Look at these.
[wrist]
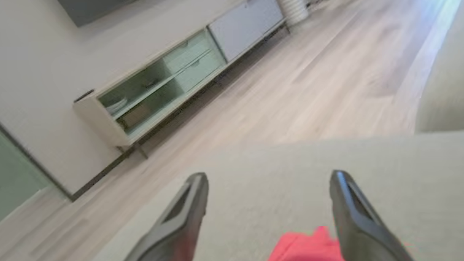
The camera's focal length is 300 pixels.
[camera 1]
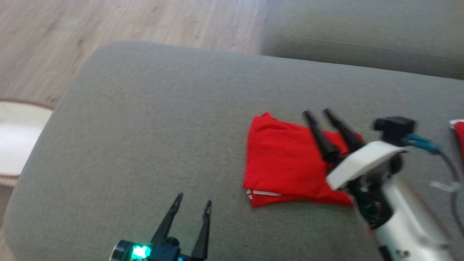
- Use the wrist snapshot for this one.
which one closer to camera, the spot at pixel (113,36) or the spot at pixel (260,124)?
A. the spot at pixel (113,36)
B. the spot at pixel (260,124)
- B
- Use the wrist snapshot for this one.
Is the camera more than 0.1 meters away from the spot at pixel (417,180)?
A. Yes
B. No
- A
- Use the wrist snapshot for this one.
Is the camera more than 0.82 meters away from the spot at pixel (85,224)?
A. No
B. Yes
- B
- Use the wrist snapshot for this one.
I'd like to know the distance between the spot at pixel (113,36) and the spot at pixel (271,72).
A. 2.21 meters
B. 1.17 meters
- B
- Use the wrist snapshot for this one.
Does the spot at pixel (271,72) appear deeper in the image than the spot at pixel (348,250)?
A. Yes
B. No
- A
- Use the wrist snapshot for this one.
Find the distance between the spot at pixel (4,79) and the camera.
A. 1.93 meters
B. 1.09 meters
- A
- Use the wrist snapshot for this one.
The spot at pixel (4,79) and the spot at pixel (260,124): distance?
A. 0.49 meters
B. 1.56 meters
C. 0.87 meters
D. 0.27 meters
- B
